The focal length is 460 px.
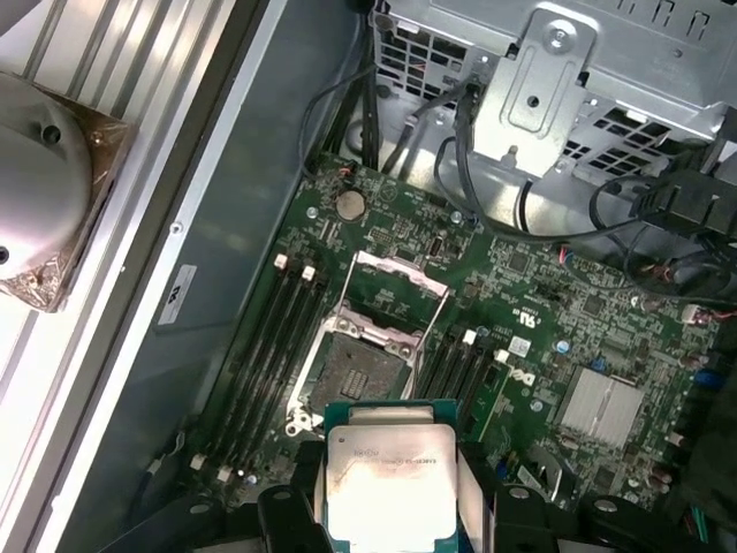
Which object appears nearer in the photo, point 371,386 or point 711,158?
point 711,158

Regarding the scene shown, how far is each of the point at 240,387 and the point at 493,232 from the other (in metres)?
0.204

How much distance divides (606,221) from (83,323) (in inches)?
15.84

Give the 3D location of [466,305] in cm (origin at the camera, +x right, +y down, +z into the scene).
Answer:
(7.0, 1.7, 31.6)

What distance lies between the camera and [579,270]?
0.313 metres

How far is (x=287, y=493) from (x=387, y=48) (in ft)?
0.861

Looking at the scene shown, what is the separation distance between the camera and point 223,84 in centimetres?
17.5

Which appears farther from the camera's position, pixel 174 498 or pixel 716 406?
pixel 174 498

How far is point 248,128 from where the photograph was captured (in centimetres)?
19.6

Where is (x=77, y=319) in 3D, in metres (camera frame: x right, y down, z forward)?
(-0.225, 0.030, 0.354)

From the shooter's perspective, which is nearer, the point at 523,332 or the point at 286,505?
the point at 286,505

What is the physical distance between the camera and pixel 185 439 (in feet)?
1.032

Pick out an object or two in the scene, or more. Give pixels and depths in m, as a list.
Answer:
- socket (363, 375): 0.315 m

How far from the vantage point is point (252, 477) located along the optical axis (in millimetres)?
311

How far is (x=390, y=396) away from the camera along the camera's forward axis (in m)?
0.315

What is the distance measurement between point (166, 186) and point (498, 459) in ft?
0.881

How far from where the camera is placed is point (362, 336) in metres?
0.313

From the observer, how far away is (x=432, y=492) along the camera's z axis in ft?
0.494
